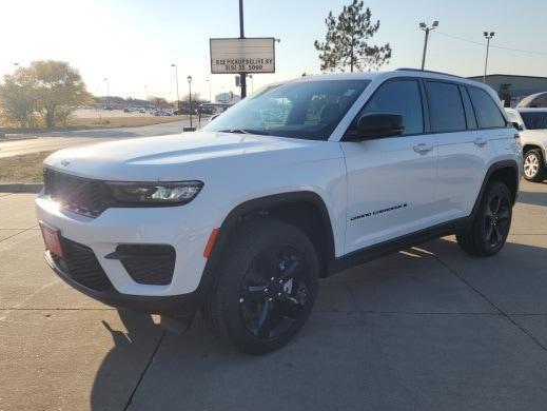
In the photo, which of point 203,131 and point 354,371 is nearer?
point 354,371

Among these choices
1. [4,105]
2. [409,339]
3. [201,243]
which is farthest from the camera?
[4,105]

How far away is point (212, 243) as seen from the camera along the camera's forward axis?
2.51 metres

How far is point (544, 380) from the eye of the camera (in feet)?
8.87

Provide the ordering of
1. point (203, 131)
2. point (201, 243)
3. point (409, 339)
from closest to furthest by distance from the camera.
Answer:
point (201, 243)
point (409, 339)
point (203, 131)

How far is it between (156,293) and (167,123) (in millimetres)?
55580

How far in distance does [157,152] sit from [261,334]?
4.37ft

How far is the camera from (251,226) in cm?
282

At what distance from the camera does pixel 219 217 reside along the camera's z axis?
2.50 meters

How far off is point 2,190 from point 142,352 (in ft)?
24.9

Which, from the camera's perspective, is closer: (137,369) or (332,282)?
(137,369)

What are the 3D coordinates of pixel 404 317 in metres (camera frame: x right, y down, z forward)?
(1.01, 0.87, 3.53)

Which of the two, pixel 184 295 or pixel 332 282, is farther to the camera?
pixel 332 282

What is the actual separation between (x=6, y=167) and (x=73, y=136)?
770 inches

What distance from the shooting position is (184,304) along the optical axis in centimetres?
251

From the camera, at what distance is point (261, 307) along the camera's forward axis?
9.67 ft

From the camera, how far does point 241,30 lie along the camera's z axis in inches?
472

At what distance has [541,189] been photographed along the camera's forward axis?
31.5ft

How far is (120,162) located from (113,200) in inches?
9.0

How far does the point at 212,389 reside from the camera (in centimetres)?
265

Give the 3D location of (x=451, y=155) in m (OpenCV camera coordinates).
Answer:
(1.62, -0.46, 4.12)

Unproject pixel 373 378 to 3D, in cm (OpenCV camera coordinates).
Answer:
(60, 104, 274)

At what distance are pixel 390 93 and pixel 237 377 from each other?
8.05 ft
